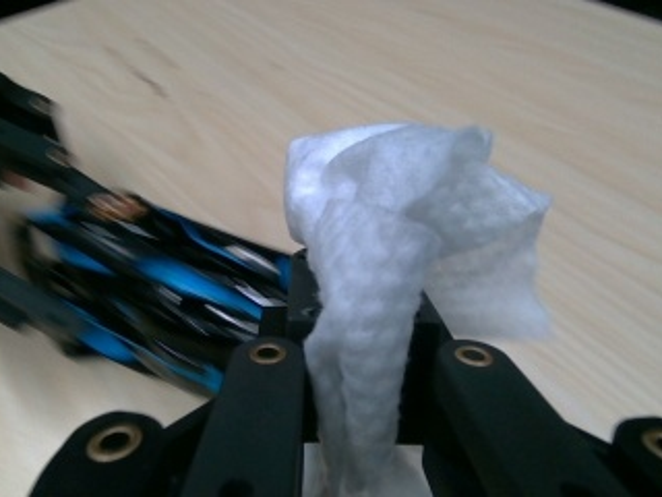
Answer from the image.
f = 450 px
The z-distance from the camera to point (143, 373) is 18.0 centimetres.
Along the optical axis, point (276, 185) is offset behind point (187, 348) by 10.0 centimetres.
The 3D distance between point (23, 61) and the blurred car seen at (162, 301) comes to 30.4 centimetres.
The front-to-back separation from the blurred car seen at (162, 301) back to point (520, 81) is 16.5 centimetres.
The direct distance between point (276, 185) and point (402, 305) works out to 18.5 centimetres.
